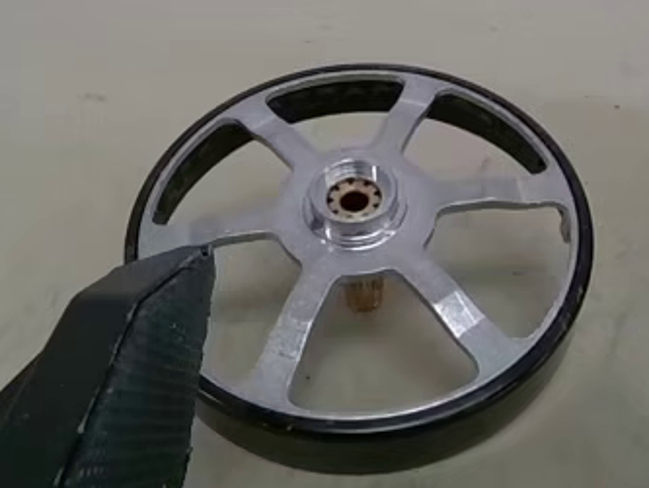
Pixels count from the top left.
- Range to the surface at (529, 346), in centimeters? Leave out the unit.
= 12.1
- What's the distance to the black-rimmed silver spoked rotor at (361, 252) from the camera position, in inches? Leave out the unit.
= 5.1
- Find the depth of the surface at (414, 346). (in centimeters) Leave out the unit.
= 14.7
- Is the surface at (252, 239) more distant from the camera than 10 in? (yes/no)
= no
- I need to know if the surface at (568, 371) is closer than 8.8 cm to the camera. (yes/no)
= no
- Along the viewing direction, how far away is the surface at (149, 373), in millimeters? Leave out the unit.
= 77
